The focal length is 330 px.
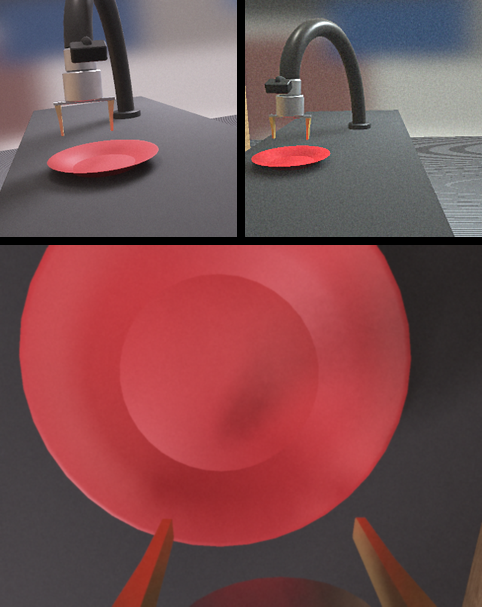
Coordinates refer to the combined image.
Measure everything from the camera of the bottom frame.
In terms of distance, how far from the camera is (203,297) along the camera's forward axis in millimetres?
169

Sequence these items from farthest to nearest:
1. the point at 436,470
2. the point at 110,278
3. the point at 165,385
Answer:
the point at 436,470 > the point at 165,385 > the point at 110,278

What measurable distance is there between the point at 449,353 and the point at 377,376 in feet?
0.167

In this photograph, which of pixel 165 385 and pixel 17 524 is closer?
pixel 165 385

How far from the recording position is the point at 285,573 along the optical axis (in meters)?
0.239

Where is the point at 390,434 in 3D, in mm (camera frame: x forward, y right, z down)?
(180, 82, 5)

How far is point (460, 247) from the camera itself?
0.169 m

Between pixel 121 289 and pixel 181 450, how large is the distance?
92 mm

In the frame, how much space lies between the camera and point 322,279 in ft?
0.529

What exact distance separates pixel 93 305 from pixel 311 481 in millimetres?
151

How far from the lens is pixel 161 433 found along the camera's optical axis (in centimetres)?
19.4

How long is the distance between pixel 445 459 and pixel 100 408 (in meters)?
0.213

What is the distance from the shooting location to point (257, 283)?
168 mm

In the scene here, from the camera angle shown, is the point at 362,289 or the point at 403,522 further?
the point at 403,522

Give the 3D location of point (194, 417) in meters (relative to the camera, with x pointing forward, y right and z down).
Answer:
(0.192, -0.027, -0.005)

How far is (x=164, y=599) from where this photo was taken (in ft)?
0.800

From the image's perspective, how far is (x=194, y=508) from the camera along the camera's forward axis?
0.661 feet

